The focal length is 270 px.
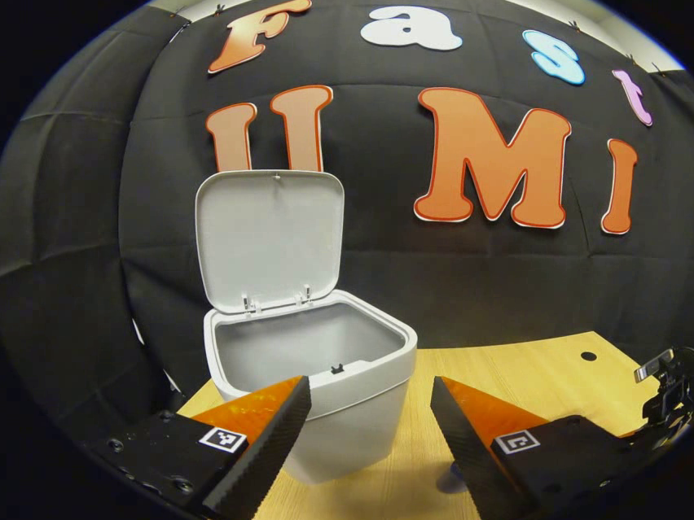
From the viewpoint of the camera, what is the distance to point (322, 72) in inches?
16.72

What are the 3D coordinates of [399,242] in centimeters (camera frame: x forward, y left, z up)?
(53.1, -10.8, 4.2)

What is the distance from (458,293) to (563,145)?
1.598 feet

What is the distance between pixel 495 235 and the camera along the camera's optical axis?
498 millimetres

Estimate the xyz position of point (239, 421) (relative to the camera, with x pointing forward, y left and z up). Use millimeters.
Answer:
(86, 49, -79)

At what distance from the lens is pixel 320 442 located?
0.224 metres

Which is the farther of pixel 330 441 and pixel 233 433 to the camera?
pixel 330 441

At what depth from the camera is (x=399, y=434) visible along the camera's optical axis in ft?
1.261

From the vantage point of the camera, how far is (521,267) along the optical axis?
0.514m

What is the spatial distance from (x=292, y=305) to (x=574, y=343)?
0.833m

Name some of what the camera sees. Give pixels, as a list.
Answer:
- bin [314, 382]

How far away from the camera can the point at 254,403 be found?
0.107 metres

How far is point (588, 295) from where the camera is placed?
51.1 centimetres

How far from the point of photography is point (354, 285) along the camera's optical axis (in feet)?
1.916

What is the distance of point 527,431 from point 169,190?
74.2cm

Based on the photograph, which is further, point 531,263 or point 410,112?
point 531,263

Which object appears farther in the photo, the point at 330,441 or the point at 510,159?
the point at 510,159

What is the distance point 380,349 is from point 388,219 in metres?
0.294
